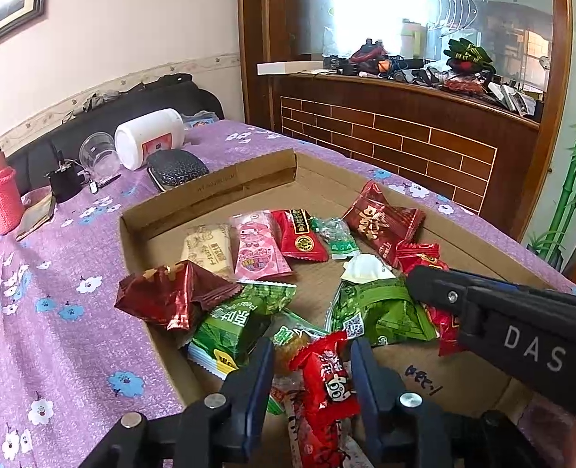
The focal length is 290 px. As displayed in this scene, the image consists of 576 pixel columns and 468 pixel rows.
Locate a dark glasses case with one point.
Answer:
(176, 174)

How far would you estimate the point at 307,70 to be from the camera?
1.134 metres

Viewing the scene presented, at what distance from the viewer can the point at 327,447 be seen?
8.9 cm

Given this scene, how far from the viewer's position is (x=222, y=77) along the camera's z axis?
1.587 metres

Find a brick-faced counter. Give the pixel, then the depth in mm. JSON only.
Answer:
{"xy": [408, 144], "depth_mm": 810}

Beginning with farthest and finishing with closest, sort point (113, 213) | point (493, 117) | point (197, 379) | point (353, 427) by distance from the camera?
point (493, 117)
point (113, 213)
point (197, 379)
point (353, 427)

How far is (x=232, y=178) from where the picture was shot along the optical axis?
29.3cm

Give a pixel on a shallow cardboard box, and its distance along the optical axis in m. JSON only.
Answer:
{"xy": [222, 186], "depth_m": 0.289}

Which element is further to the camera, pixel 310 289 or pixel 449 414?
pixel 310 289

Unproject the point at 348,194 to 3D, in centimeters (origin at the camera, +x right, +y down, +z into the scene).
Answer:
(5.9, -4.0, 27.8)

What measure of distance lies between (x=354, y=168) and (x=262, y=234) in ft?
0.566

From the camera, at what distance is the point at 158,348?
122mm

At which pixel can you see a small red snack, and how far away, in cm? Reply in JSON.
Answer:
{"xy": [327, 381], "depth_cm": 10.1}

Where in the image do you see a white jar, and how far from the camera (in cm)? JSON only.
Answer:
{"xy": [150, 137], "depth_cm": 41.6}

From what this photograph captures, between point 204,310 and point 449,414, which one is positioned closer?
point 449,414

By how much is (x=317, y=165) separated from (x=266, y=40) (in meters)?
1.277

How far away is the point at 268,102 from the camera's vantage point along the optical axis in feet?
4.568

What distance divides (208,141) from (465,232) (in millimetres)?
456

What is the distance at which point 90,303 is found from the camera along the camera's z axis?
0.628ft

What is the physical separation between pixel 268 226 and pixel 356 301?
0.105m

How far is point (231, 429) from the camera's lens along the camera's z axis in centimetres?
6.4

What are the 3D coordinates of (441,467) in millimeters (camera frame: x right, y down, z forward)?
(33, 50, 40)
